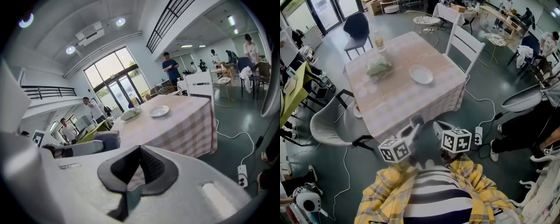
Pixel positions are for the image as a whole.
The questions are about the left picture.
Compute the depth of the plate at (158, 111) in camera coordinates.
0.43 m.
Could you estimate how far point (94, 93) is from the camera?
3.66 m.
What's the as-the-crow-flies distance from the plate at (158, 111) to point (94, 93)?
4.63 m.
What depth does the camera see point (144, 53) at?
3.63 m.
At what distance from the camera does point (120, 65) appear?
3.77 m.
